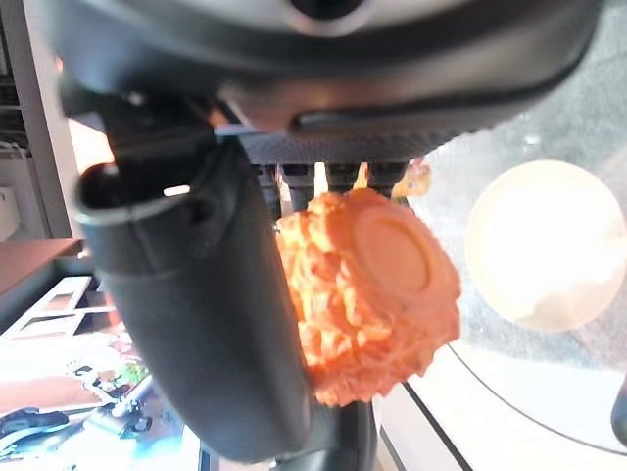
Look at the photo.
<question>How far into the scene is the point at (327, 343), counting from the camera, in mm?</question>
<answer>86 mm</answer>
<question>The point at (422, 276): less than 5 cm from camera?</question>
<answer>No</answer>
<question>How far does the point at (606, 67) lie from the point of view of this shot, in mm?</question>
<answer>255 mm</answer>
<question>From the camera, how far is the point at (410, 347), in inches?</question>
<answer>4 in</answer>
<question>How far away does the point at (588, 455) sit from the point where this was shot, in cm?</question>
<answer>30 cm</answer>
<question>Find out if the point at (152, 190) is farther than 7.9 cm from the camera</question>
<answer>No</answer>
